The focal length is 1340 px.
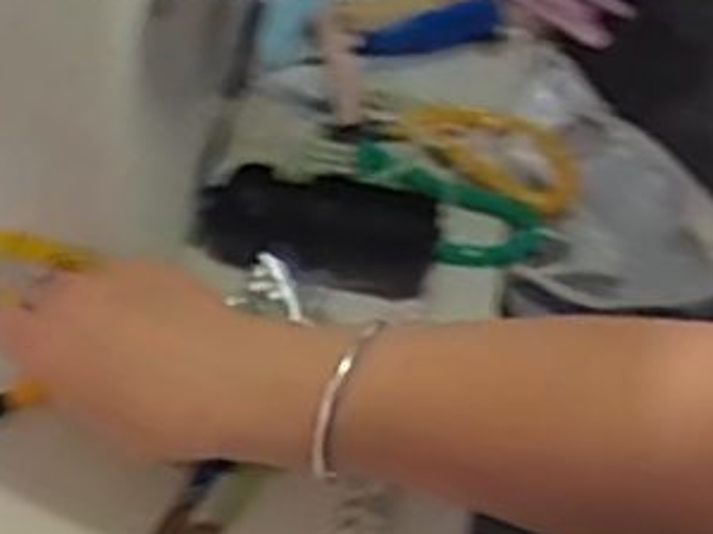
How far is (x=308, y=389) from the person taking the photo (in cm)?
48.3

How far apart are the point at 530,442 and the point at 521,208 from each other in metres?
0.211

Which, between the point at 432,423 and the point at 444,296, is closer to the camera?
the point at 432,423

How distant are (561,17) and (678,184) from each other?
13.8 centimetres

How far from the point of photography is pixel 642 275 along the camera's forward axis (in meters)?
0.685

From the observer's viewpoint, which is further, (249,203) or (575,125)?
(575,125)

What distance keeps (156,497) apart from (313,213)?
0.168m

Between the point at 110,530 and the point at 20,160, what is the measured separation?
15.2 centimetres

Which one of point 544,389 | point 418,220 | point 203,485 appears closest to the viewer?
point 544,389

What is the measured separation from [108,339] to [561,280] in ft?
0.849

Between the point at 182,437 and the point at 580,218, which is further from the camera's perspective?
the point at 580,218

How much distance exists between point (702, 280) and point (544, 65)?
6.13 inches

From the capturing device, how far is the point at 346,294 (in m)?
0.623

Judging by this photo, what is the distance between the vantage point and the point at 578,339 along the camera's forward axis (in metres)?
0.482

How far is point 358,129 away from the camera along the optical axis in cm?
69.4

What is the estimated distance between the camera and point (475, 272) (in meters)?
0.641

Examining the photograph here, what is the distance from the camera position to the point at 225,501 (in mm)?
540

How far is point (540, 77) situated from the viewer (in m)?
0.751

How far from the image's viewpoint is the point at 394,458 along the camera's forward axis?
0.481m

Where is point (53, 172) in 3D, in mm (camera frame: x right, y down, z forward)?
(-123, -38, 541)

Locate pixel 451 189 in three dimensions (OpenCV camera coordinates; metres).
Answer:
(0.047, -0.039, 0.668)

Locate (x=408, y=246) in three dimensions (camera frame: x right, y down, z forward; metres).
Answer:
(0.025, -0.010, 0.634)

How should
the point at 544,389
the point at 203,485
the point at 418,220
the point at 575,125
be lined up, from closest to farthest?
the point at 544,389 → the point at 203,485 → the point at 418,220 → the point at 575,125
